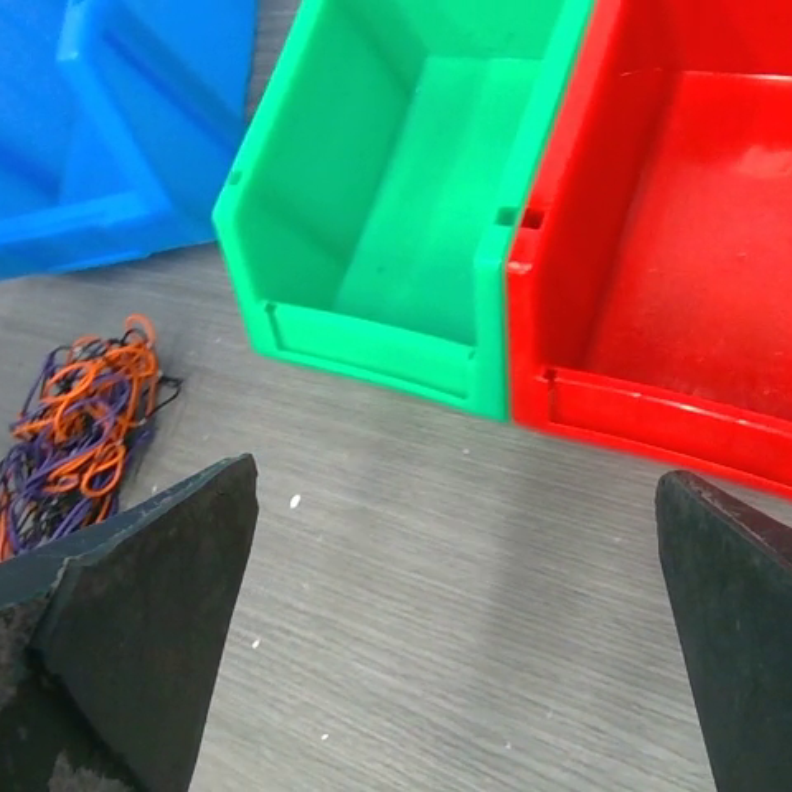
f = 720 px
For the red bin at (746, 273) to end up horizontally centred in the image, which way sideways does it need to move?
left
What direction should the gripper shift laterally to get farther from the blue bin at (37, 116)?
right
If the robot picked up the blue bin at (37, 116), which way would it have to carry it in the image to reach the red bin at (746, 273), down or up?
down
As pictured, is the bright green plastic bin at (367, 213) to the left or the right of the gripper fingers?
left
